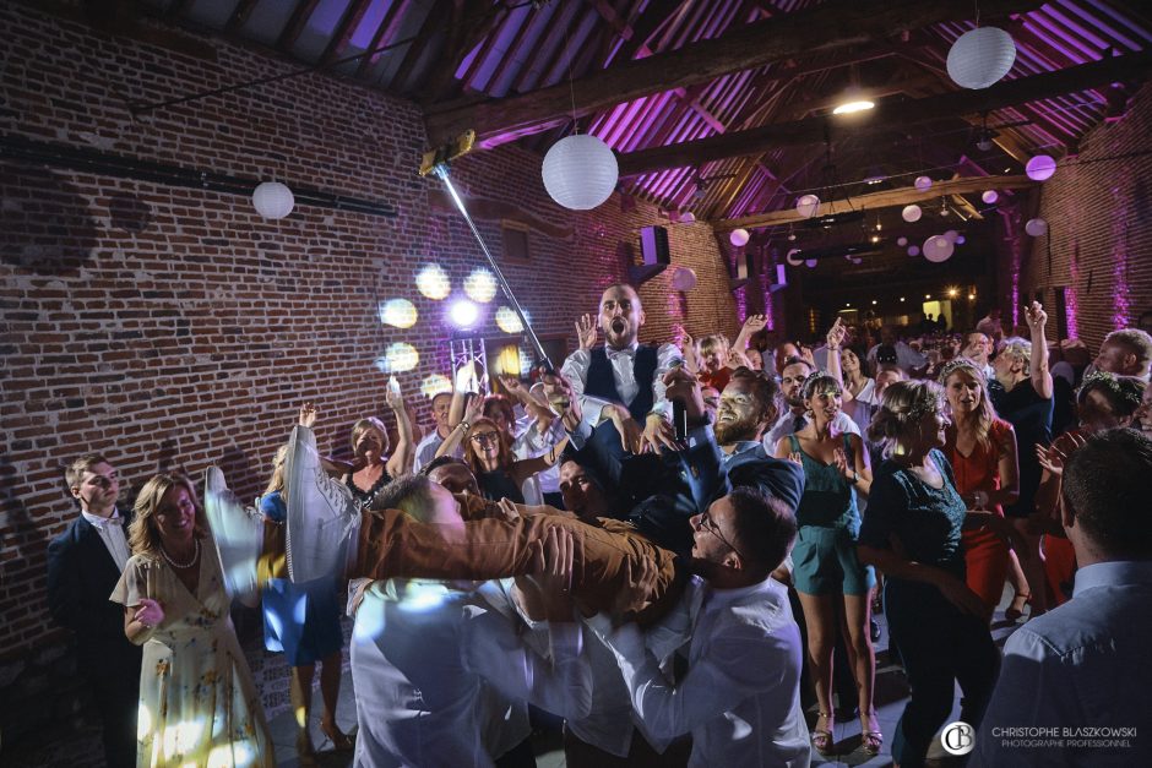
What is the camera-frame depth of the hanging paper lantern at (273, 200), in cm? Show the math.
Opposite edges: (251, 200), (294, 200)
Physical span parallel to the image plane ≈ 31.6 cm
Span in the image = 294 - 251 = 43 px
Focal length ≈ 620 px
Distance from the camera = focal length × physical span / span in the image = 620 × 31.6 / 43 = 455.6 cm
